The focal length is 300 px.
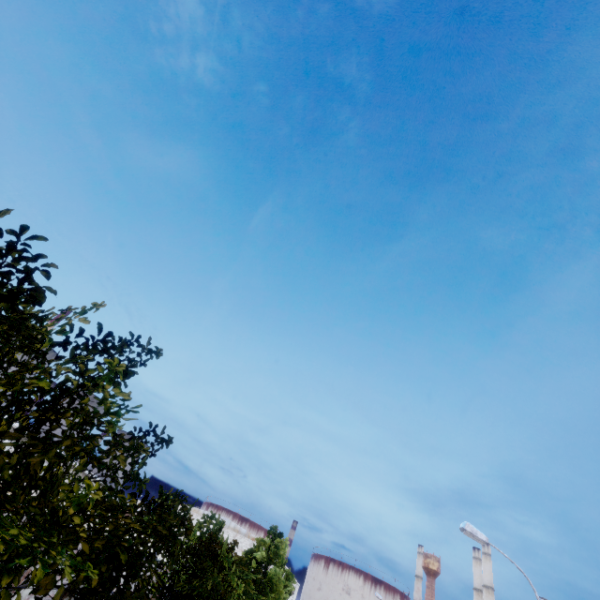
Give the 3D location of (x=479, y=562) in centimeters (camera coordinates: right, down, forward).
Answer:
(4574, 6700, 7644)

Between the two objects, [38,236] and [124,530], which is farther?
[38,236]

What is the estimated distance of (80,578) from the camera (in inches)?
129

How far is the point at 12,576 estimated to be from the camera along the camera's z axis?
2.67 metres

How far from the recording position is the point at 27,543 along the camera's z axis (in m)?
2.39

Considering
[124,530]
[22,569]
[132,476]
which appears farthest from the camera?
[132,476]

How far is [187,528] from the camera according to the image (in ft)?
39.4

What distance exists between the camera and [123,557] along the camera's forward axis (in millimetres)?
3660

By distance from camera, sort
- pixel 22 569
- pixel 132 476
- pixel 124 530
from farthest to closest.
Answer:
pixel 132 476 → pixel 22 569 → pixel 124 530

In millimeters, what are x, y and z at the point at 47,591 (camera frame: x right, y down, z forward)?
(-2573, 2964, 3055)

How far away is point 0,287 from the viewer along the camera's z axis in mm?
3119

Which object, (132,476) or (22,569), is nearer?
(22,569)

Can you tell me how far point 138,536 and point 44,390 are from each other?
2123mm

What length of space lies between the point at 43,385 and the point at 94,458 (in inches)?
50.0

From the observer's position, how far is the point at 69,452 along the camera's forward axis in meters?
3.64

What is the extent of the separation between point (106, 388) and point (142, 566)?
9969mm

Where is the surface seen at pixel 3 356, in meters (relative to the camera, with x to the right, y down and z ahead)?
(-2.71, 0.52, 2.74)

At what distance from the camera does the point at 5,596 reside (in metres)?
3.38

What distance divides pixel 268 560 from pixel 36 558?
90.6 ft

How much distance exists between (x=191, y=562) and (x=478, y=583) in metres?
98.9

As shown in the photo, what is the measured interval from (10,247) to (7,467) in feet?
8.73

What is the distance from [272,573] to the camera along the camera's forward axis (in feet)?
76.8
